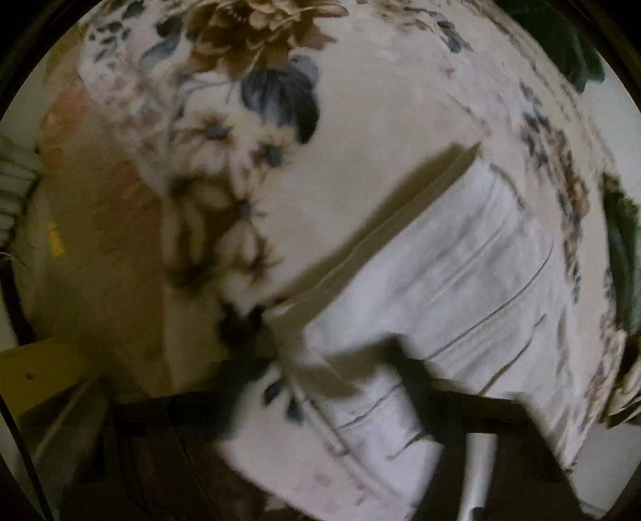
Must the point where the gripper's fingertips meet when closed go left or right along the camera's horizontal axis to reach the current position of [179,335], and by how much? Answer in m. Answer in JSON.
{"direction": "left", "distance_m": 0.061}

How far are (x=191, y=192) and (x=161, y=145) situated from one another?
0.03 m

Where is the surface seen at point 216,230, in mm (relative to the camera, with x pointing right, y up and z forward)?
(-43, 16, 98)

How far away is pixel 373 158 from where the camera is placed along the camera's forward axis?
11.1 cm

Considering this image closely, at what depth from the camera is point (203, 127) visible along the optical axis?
95 mm

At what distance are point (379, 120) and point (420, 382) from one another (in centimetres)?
12.4

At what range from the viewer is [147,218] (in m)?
0.09

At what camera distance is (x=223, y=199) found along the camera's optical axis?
0.10 metres

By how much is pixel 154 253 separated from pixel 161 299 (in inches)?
0.83

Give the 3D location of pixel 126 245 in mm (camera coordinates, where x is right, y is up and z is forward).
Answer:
(-92, 11, 92)

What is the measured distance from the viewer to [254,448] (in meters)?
0.09

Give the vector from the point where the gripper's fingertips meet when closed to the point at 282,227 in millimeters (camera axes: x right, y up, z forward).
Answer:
(-15, 52, -30)

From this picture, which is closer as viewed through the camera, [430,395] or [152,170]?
[430,395]

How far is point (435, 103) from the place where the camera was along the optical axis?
4.91 inches

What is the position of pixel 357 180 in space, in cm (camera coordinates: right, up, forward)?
(1.7, 4.1, 10.9)

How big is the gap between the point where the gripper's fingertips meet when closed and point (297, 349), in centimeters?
3.5

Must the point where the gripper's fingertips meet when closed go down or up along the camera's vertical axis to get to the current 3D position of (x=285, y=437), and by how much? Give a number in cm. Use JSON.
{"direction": "down", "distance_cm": 4.1}

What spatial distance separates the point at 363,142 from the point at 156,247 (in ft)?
0.36

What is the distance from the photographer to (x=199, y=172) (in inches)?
3.79

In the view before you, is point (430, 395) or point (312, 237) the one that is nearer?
point (430, 395)

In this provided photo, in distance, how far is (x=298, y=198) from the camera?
0.337 feet

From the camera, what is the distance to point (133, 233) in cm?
9.3

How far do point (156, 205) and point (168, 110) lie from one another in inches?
2.06

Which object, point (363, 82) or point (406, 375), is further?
point (363, 82)

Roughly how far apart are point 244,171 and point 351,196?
49mm
